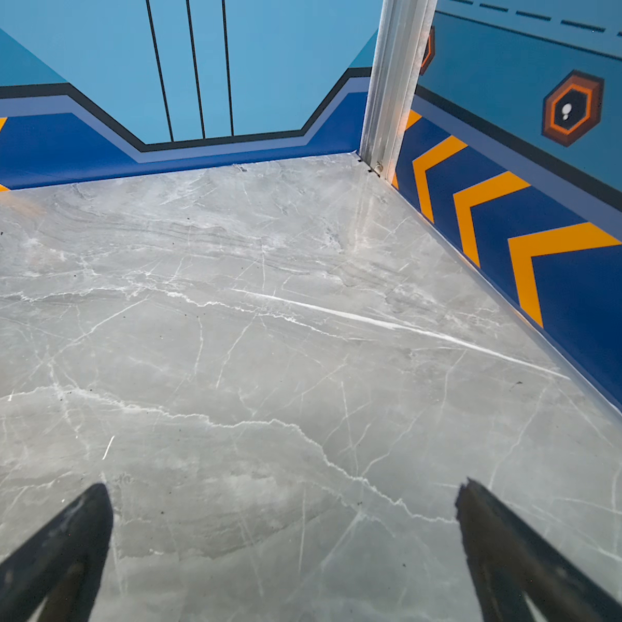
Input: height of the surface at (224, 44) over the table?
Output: 10.4 cm.
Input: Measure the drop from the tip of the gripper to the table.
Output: 8.3 cm.
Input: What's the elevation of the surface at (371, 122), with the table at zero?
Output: 2.1 cm.
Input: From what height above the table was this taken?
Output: 18.5 cm.
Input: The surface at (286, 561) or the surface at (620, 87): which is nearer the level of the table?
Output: The surface at (286, 561).
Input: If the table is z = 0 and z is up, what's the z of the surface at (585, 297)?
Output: 0.0 cm.
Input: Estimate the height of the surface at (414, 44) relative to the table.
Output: 10.6 cm.
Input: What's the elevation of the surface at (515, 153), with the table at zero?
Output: 6.1 cm.
